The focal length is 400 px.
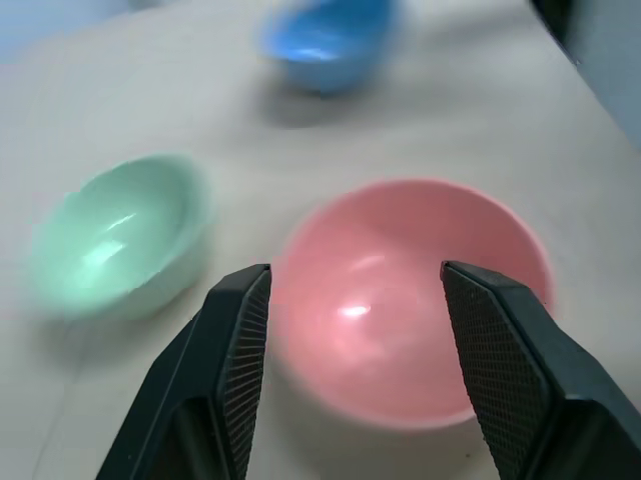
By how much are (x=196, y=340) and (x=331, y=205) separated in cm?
17.6

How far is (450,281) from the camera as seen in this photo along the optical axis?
9.9 cm

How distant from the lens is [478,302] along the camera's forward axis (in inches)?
3.17

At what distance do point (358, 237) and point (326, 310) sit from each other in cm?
5.0

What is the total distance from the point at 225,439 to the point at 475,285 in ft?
0.184

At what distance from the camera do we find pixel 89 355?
28.3 cm

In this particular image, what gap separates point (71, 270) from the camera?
12.05 inches

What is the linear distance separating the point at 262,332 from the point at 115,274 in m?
0.272

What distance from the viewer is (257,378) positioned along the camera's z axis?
0.264ft

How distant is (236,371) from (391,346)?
179 mm

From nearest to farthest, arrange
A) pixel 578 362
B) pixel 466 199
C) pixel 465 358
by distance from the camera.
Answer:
pixel 578 362 → pixel 465 358 → pixel 466 199

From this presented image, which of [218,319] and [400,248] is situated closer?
[218,319]

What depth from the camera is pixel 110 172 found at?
33.8cm

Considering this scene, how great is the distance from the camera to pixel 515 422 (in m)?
0.066

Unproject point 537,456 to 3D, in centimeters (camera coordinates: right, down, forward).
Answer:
(3.4, 3.4, 6.2)

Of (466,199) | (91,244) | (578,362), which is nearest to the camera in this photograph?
(578,362)

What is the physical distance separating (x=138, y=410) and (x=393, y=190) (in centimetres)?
19.8

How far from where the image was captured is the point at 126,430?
57 mm

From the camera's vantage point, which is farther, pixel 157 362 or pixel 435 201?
pixel 435 201

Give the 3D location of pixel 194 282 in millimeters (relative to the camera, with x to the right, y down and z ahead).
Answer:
(-93, 30, 292)

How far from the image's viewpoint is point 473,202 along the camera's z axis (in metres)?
0.219

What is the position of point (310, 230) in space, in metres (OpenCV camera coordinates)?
(-0.006, -0.007, 0.234)

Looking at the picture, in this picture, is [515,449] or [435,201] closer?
[515,449]
